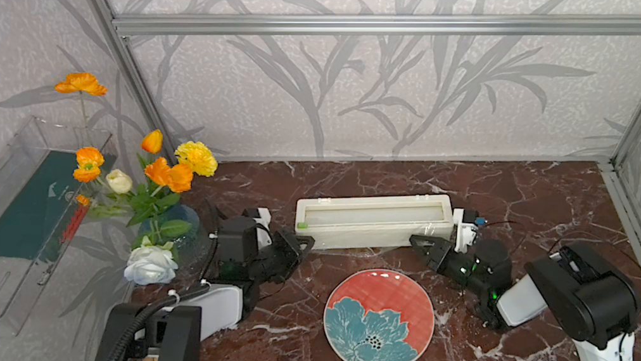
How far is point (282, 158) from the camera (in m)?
1.245
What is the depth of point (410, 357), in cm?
87.7
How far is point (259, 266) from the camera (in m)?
0.800
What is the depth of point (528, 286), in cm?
71.2
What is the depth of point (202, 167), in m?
0.843
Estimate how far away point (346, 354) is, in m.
0.877
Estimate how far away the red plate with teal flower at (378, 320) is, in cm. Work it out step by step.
Opposite edges: (330, 346), (427, 295)
Physical size ~ 21.7 cm
Apparent size = sqrt((427 - 330)**2 + (346 - 295)**2) = 110 px
Focal length ~ 470 px
Depth = focal length * physical size / apparent size = 470 * 21.7 / 110 = 92.7 cm
